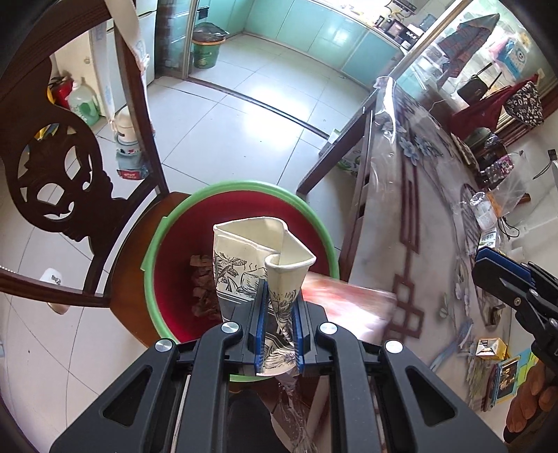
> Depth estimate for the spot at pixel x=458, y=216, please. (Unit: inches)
13.3 inches
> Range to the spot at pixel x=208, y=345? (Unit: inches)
2.6 inches
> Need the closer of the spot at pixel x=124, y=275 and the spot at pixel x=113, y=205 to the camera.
the spot at pixel x=113, y=205
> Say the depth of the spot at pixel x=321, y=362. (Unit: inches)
2.5 inches
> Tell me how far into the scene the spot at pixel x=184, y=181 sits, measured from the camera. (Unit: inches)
37.0 inches
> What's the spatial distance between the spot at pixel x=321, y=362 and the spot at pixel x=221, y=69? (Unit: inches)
76.0 inches
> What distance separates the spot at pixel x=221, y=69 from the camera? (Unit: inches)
51.7 inches
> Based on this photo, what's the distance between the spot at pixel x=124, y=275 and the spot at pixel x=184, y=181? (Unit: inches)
25.7 inches
